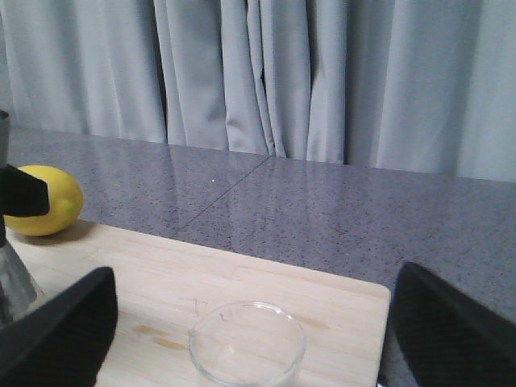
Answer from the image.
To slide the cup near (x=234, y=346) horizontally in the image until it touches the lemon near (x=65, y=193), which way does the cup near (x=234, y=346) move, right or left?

left

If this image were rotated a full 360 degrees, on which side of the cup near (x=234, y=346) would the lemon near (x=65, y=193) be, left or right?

left

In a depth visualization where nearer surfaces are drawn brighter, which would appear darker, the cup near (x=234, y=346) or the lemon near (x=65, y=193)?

the lemon

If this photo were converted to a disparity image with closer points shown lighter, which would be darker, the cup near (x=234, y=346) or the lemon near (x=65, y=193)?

the lemon

